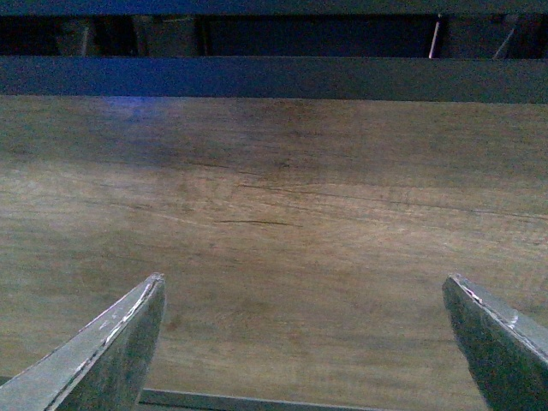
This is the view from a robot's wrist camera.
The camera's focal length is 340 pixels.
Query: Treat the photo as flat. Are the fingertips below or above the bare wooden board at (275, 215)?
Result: below
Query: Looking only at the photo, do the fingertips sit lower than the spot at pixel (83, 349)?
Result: no
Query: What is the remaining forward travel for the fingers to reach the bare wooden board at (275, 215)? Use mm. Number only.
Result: 207
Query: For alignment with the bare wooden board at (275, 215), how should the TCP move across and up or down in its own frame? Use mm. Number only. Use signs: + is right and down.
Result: (-8, 100)
